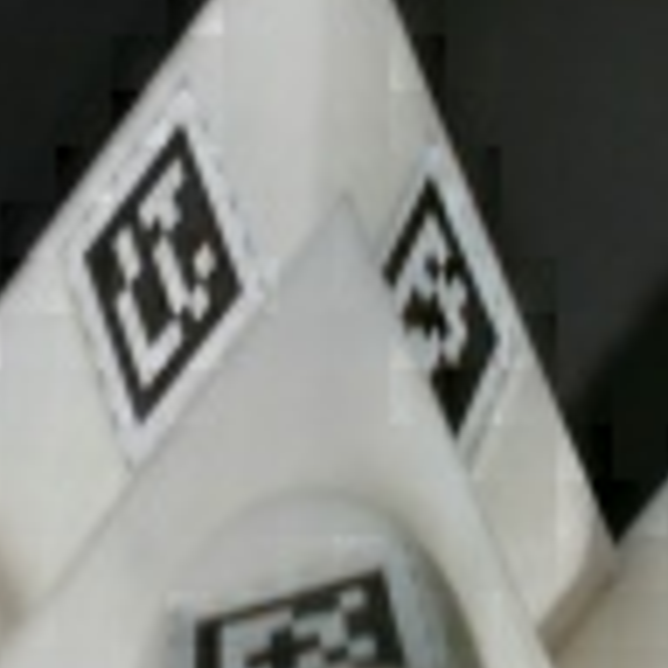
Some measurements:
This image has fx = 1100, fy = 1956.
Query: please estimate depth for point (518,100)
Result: ~18.7 centimetres.
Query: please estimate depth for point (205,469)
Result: ~12.6 centimetres.
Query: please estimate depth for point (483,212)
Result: ~18.9 centimetres.
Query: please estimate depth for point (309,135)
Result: ~16.7 centimetres.
